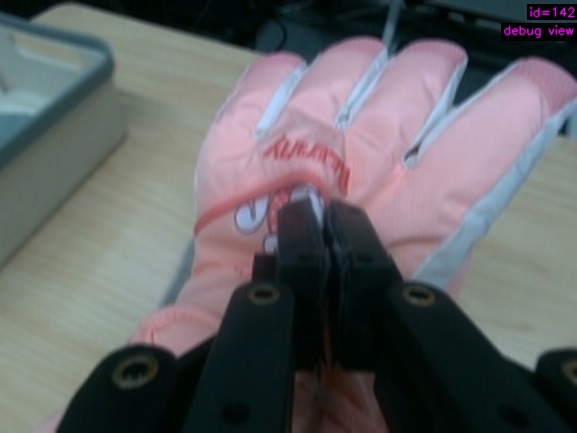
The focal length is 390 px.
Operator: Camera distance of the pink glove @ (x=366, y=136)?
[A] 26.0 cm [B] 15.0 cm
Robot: [B]
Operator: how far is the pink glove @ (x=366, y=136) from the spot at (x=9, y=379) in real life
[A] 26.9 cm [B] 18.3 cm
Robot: [A]
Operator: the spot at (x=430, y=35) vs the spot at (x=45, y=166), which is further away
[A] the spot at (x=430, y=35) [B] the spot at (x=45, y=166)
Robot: [A]
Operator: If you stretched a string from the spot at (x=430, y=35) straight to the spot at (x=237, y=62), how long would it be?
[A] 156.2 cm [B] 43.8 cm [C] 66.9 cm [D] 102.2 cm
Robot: [A]
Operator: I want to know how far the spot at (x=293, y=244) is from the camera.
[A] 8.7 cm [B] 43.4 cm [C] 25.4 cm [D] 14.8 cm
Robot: [A]
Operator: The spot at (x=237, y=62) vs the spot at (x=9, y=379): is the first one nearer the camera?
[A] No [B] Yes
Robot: [A]
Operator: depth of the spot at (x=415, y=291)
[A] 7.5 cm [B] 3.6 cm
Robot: [A]
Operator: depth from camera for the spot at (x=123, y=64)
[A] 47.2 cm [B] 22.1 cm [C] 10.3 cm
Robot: [A]
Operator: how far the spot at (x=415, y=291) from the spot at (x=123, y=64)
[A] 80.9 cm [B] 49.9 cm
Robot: [B]
